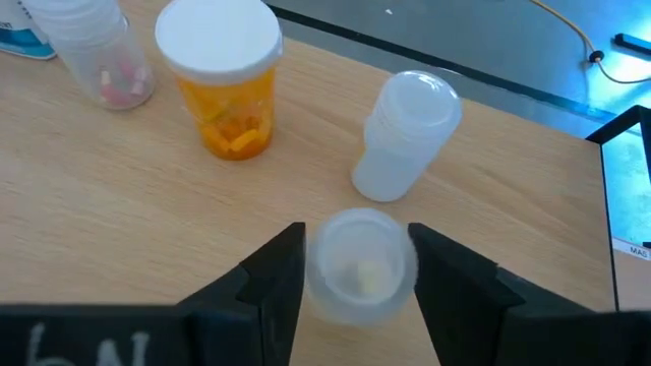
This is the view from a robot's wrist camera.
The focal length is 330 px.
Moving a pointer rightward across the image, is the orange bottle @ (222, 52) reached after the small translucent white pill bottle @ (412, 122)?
no
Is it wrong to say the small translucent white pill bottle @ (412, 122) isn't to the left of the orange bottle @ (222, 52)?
no
